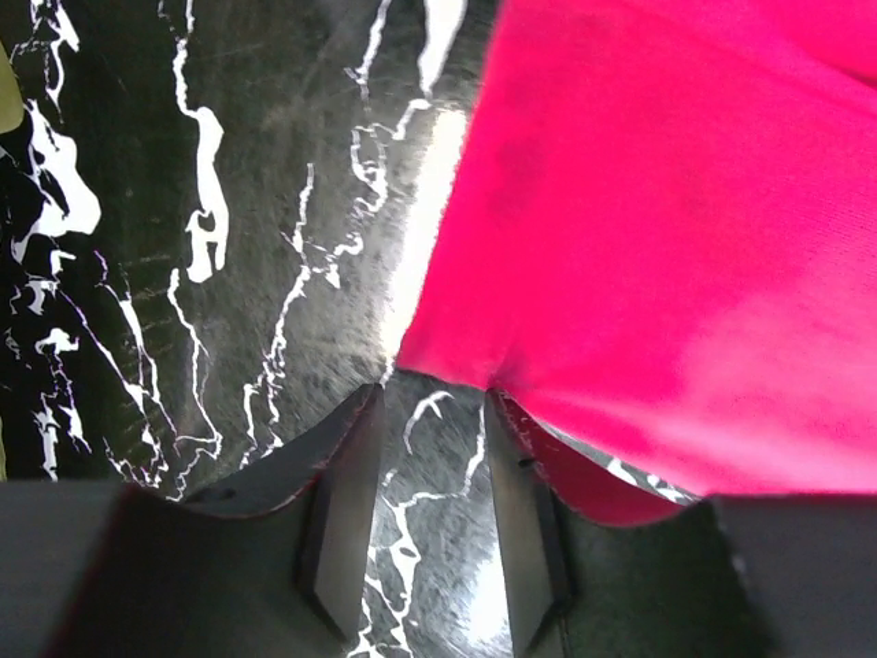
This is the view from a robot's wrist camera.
### Is the gripper pointing at the magenta cloth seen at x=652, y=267 tightly enough, meaning within 5 cm?
A: Yes
B: No
B

### What forward advance puts the fingertips level with the magenta cloth?
1.1 cm.

